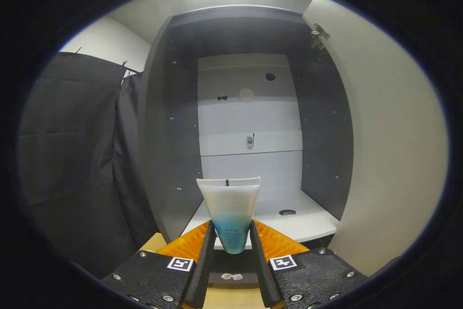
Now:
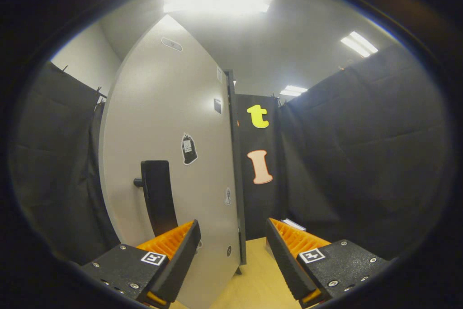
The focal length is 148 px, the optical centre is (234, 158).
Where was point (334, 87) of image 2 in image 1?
out of view
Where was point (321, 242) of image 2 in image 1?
on the gripper
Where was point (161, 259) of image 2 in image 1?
on the gripper
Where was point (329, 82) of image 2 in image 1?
out of view
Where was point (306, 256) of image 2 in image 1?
on the gripper
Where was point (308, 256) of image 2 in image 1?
on the gripper
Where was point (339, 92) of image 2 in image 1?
out of view
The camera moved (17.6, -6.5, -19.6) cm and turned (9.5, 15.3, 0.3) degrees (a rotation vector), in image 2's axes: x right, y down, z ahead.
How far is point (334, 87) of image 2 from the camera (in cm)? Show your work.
Same point in image 1: out of view, so can't triangulate
Depth ≈ 66.5 cm
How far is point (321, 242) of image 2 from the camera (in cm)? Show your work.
Same point in image 1: it moves with the camera, so can't triangulate
Depth ≈ 8.1 cm
